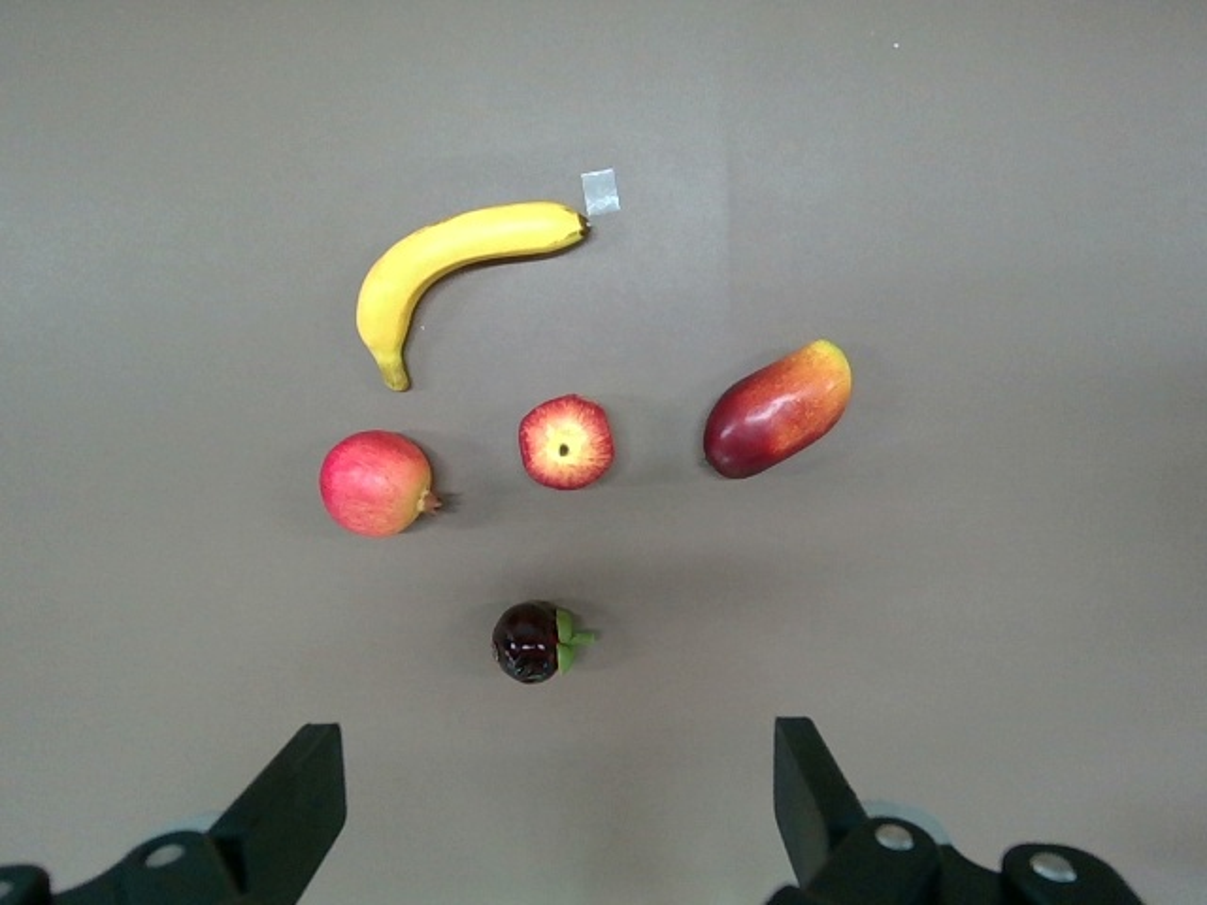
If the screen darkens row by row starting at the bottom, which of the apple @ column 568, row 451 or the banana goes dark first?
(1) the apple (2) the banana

(1) the apple

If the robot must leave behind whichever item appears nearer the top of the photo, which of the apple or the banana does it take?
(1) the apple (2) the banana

(1) the apple

